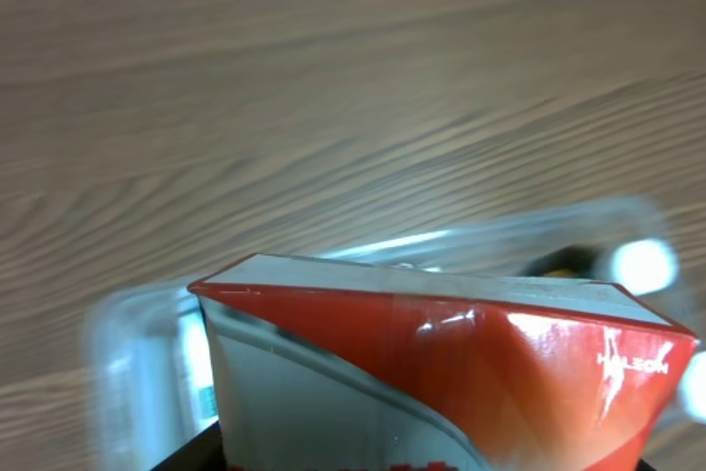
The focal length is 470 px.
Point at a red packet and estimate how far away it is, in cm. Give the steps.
Position in the image: (432, 394)
Endpoints: (215, 384), (674, 386)
Span in the image = √((674 - 215)² + (386 - 384)²) = 459 px
True span ≈ 6.1 cm
Depth = focal length × true span / span in the image = 470 × 6.1 / 459 = 6.2 cm
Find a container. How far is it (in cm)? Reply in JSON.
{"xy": [152, 408], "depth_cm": 30.8}
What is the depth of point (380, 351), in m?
0.060
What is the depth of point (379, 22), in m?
0.388
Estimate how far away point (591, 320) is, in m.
0.060
